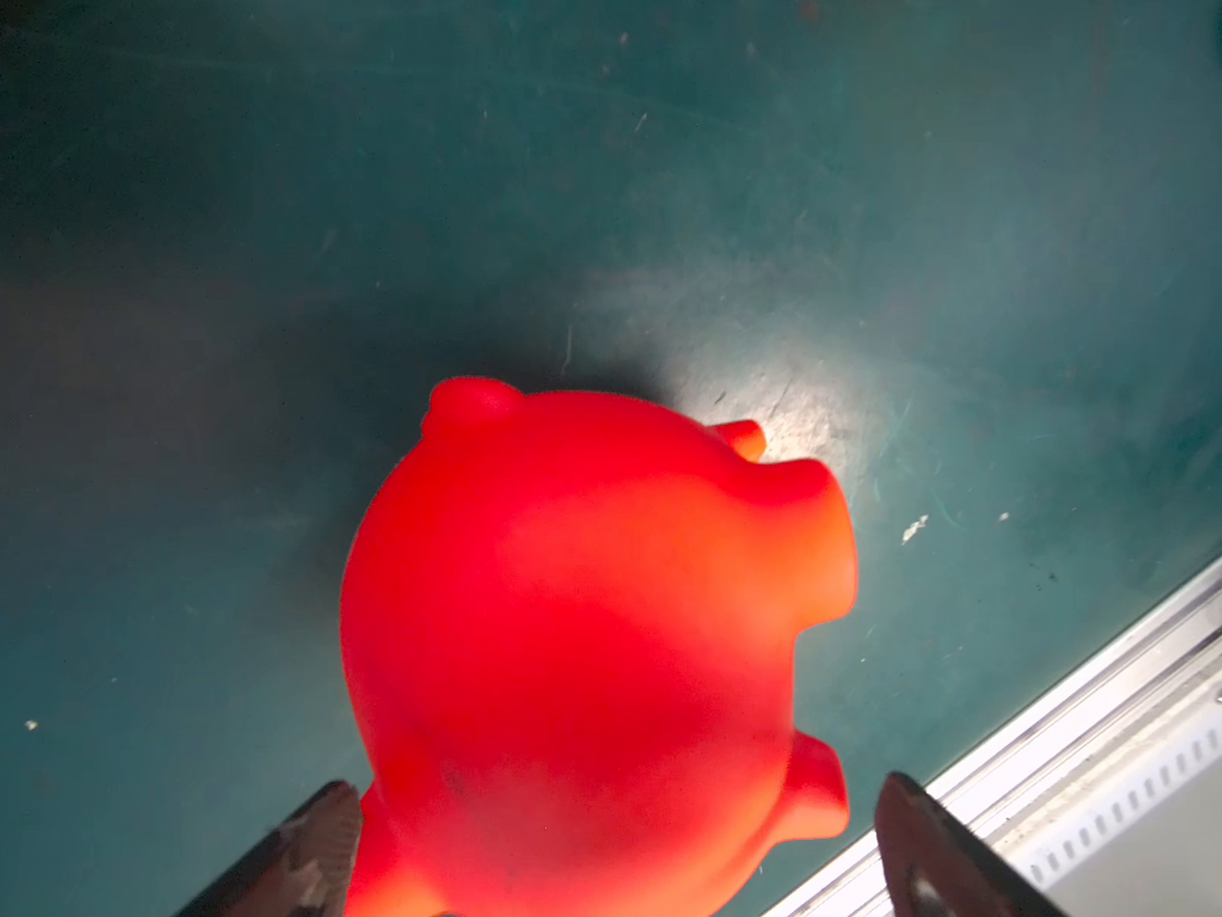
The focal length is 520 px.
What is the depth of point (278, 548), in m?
0.16
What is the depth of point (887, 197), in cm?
16.5
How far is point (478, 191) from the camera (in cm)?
14.0
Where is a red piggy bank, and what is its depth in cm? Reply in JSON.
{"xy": [594, 573], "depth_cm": 9.5}
